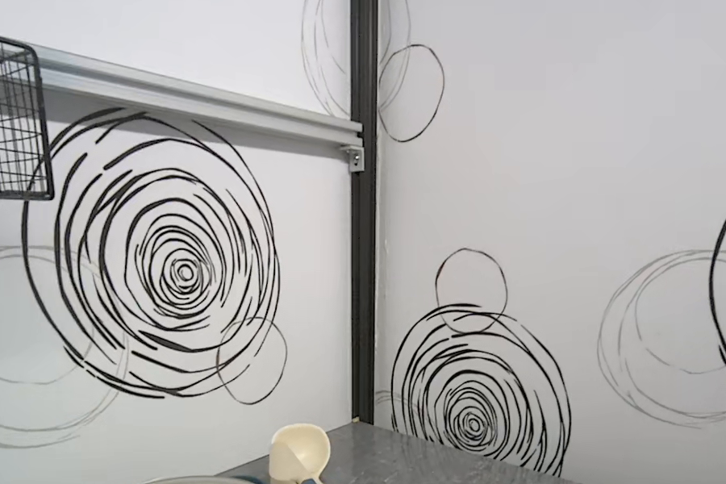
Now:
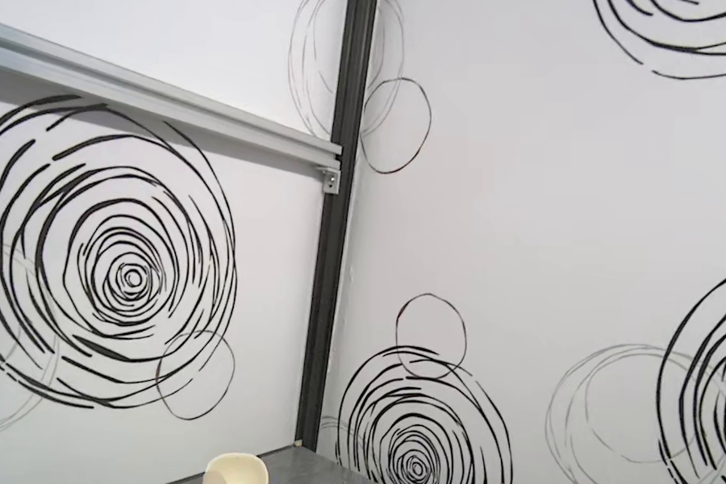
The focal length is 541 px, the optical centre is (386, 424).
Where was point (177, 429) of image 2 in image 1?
[241, 414]
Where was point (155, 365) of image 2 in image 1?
[214, 353]
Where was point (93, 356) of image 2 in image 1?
[159, 348]
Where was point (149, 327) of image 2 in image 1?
[205, 317]
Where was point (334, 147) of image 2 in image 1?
[354, 125]
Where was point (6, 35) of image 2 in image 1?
[55, 57]
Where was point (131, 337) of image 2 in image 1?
[189, 329]
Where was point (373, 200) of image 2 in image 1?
[397, 170]
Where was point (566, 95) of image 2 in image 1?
[574, 19]
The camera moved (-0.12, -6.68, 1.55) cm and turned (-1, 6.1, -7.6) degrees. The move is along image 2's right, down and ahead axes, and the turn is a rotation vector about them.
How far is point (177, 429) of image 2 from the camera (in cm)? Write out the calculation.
Same point in image 1: (241, 414)
Lens distortion: small
Without the rotation = (241, 414) rotated by (1, -6.1, 7.6) degrees = (181, 380)
Parallax in y = 380 - 429 = -49 px
Pixels from centre = 380 - 424 = -44 px
Depth = (focal length · move down - pixels from centre · move ahead) / parallax = (541 · (-6.68) - (-44) · 1.55) / (-49) = (-3613.88 - (-68.2)) / (-49) = -3545.68 / (-49) = 72.4 cm
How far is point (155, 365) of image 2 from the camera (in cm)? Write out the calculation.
Same point in image 1: (214, 353)
Lens distortion: small
Without the rotation = (214, 353) rotated by (1, -6.1, 7.6) degrees = (160, 313)
Parallax in y = 313 - 365 = -52 px
Pixels from centre = 313 - 424 = -111 px
Depth = (focal length · move down - pixels from centre · move ahead) / parallax = (541 · (-6.68) - (-111) · 1.55) / (-52) = (-3613.88 - (-172.05)) / (-52) = -3441.83 / (-52) = 66.2 cm
